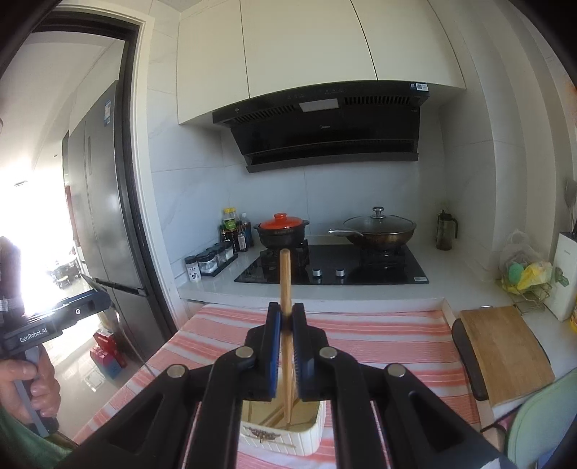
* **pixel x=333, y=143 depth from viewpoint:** 92.9 centimeters
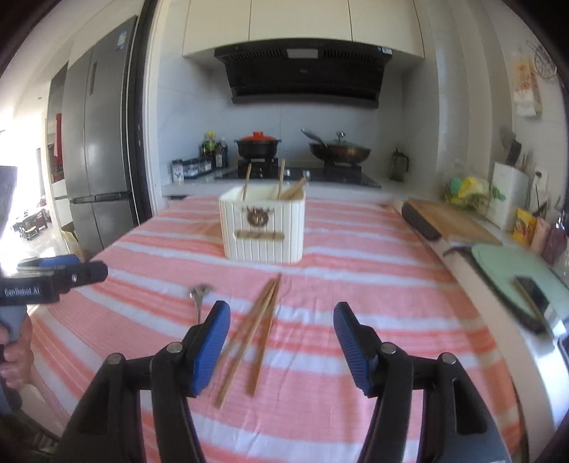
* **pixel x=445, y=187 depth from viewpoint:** 74.3 centimeters
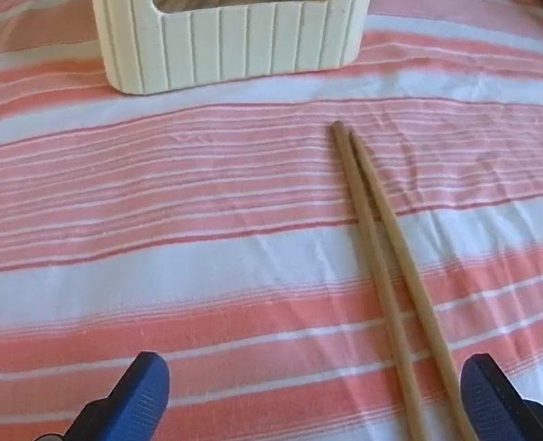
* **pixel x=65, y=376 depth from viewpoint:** 13.0 centimeters
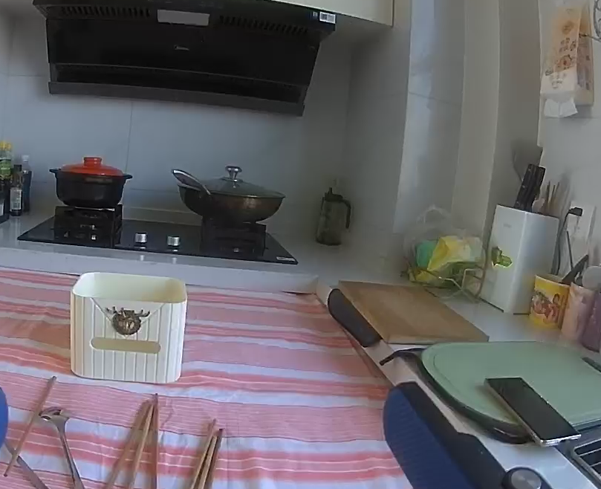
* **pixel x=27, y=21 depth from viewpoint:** 130.4 centimeters
